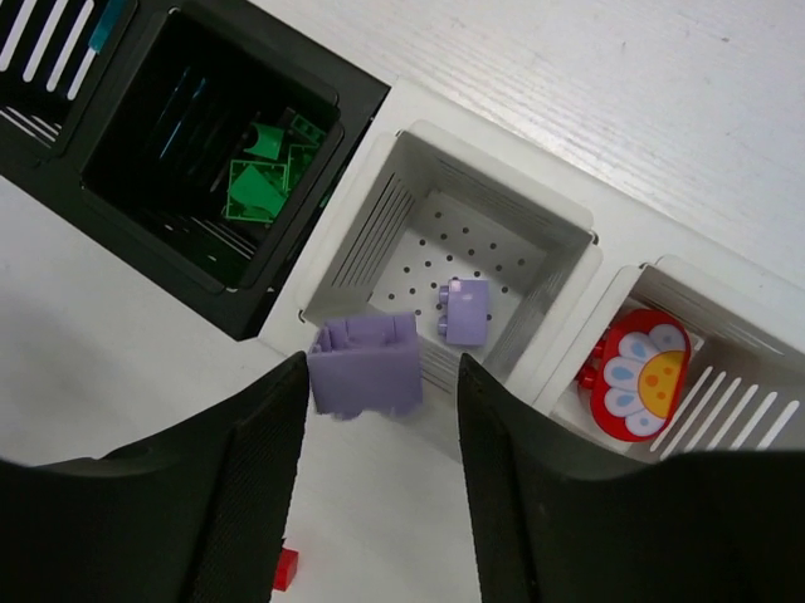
**The lilac purple lego @ (365, 367) width?
(A) 3.2 cm
(B) 6.5 cm**
A

**Depth check: which is nearer the camera, the red lego @ (633, 373) or the lilac purple lego @ (365, 367)?
(A) the lilac purple lego
(B) the red lego**
A

